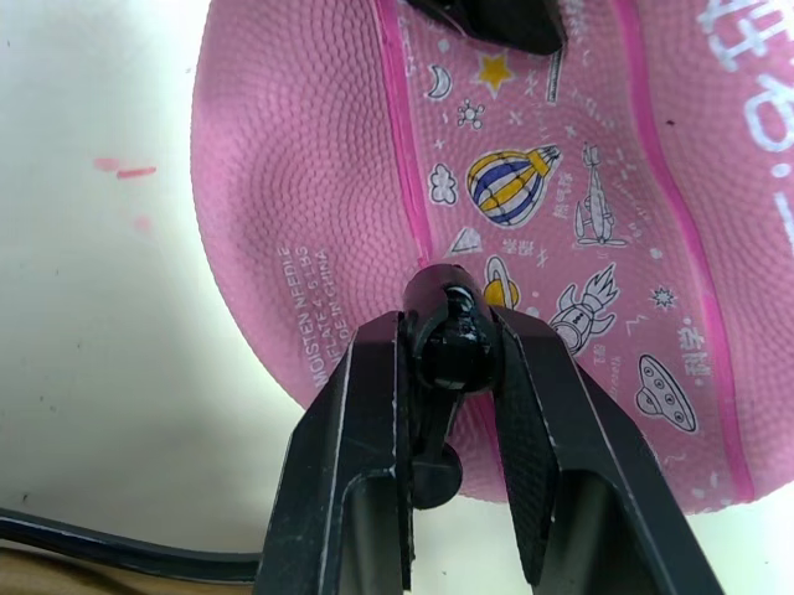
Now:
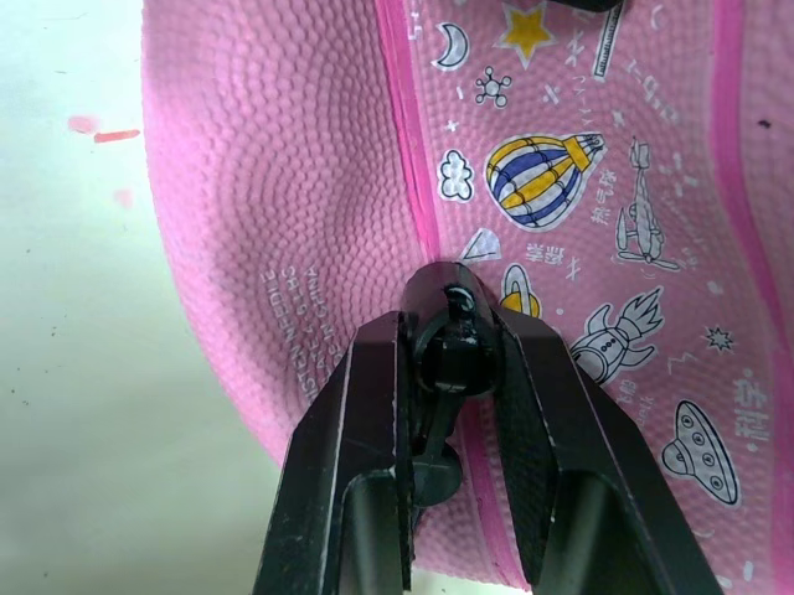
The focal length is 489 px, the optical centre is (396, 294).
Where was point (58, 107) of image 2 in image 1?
[86, 150]
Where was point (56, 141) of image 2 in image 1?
[83, 178]
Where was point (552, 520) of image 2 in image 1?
on the gripper
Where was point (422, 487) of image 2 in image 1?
on the gripper
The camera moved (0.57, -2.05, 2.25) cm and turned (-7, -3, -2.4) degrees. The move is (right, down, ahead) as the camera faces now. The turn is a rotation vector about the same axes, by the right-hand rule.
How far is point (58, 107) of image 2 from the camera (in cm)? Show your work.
Same point in image 1: (86, 150)
Lens distortion: small
Without the rotation = (86, 150) rotated by (7, 3, 2.4) degrees = (115, 75)
Parallax in x = 115 - 58 = 57 px
Pixels from centre = 115 - 396 = -281 px
Depth = (focal length * move right - pixels from centre * move ahead) / parallax = (489 * 0.57 - (-281) * 2.25) / 57 = (278.73 - (-632.25)) / 57 = 910.98 / 57 = 16.0 cm
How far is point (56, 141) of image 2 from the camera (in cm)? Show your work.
Same point in image 1: (83, 178)
Lens distortion: small
Without the rotation = (83, 178) rotated by (7, 3, 2.4) degrees = (113, 105)
Parallax in x = 113 - 56 = 57 px
Pixels from centre = 113 - 396 = -283 px
Depth = (focal length * move right - pixels from centre * move ahead) / parallax = (489 * 0.57 - (-283) * 2.25) / 57 = (278.73 - (-636.75)) / 57 = 915.48 / 57 = 16.1 cm
